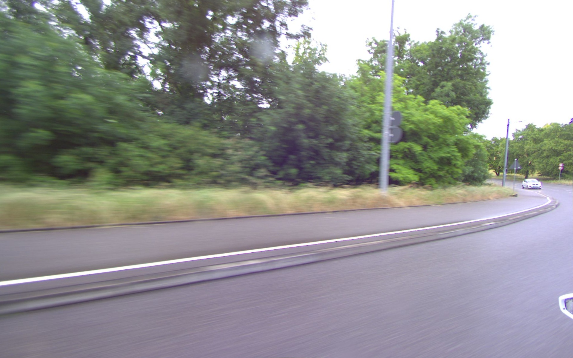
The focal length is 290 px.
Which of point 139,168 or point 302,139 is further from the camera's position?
point 302,139

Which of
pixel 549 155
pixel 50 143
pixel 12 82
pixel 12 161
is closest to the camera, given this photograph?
pixel 12 82

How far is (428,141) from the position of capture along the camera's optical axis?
17131 millimetres

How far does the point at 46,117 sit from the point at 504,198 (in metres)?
23.3

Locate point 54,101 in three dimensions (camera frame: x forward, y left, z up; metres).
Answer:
(7.38, 5.88, 1.93)

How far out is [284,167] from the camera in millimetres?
12105

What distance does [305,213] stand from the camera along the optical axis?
8.69 metres

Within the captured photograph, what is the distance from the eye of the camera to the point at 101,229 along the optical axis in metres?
5.80

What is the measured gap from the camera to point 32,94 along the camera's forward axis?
7080 mm

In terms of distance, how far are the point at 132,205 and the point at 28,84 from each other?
3689 mm

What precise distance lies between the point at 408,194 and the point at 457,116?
8.45m

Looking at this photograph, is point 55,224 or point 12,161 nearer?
point 55,224

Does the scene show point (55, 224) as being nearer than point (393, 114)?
Yes

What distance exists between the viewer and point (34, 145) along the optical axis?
809 cm

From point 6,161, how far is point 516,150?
87957mm

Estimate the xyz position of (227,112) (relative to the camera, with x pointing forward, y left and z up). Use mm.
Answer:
(13367, 2767, 3002)

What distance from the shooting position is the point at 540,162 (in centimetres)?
6171

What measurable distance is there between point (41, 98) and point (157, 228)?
14.2 ft

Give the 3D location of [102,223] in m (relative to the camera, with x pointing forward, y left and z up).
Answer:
(6.06, 3.83, -0.84)

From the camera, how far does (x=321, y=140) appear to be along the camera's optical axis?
1208 centimetres

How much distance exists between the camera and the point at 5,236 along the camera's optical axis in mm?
4995

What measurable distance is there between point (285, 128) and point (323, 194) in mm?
3529

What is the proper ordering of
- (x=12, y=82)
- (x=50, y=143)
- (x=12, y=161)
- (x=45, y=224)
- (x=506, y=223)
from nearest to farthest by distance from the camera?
(x=45, y=224) → (x=12, y=82) → (x=12, y=161) → (x=50, y=143) → (x=506, y=223)
